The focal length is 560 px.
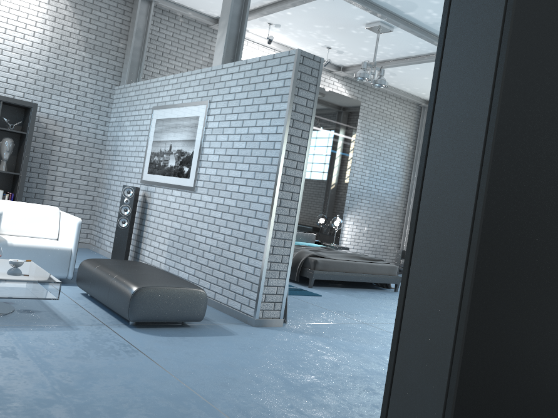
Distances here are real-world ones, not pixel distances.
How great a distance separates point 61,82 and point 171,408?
6480mm

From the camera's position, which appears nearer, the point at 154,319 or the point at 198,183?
the point at 154,319

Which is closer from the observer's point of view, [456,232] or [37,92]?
[456,232]

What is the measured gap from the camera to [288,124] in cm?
492

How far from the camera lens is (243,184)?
211 inches

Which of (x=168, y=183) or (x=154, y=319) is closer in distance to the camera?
(x=154, y=319)

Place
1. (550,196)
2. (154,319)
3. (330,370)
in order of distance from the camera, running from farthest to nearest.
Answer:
1. (154,319)
2. (330,370)
3. (550,196)

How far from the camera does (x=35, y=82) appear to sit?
309 inches

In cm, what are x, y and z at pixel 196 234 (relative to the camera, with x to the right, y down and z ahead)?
(-88, 28, 595)

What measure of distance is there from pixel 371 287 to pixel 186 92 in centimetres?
456

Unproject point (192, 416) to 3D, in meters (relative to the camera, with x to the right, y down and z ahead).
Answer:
(-0.42, 1.02, 2.75)

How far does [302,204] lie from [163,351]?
716 centimetres

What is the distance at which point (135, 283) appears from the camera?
431 centimetres

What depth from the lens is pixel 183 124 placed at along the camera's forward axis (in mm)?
6481

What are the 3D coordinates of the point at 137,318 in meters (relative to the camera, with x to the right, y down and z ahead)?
(-1.06, 0.82, 4.23)

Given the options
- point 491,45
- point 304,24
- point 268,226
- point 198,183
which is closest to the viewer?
point 491,45

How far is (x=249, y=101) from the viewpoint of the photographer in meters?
5.45

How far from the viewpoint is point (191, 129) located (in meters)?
6.32

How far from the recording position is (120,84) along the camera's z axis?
844 centimetres

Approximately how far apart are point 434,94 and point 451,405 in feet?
0.88

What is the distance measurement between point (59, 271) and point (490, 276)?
217 inches

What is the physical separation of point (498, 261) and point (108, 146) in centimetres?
849

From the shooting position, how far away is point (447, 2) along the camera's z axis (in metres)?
0.50
